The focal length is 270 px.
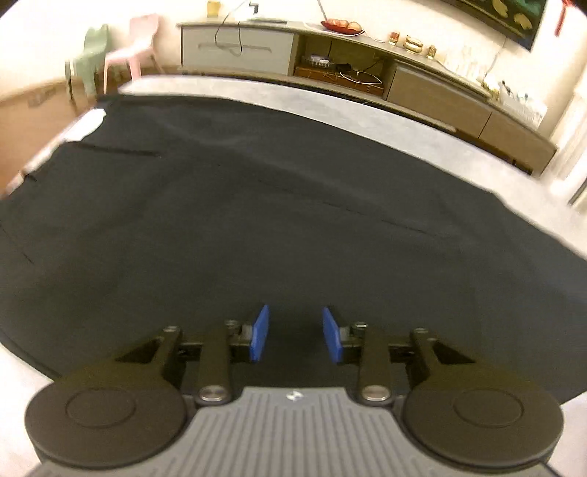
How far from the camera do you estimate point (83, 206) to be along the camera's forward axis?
190mm

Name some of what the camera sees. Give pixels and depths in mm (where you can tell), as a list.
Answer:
- dark navy garment (256, 219): 210 mm
- green chair (91, 55)
- pink chair (135, 48): 1258 mm
- long low sideboard (421, 84): 1068 mm

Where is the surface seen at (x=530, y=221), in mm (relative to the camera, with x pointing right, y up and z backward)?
(338, 38, -296)

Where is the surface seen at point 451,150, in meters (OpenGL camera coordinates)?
(0.232, 0.147, -0.357)

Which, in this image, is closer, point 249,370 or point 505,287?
point 249,370

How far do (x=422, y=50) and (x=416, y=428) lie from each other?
178.6cm

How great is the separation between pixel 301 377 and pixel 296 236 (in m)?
0.10

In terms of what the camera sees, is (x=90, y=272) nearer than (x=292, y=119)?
Yes

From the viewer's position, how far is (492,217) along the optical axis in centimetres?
27.4

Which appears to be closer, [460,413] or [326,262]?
[460,413]

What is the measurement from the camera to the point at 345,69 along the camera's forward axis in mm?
1238

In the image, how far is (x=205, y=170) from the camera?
0.768 ft

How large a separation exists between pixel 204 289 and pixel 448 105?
1450mm

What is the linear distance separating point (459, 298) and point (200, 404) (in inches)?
8.25

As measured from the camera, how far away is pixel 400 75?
105.8cm

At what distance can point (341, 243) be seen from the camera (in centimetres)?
20.9

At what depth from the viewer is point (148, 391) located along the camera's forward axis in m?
0.06

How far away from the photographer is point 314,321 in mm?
169
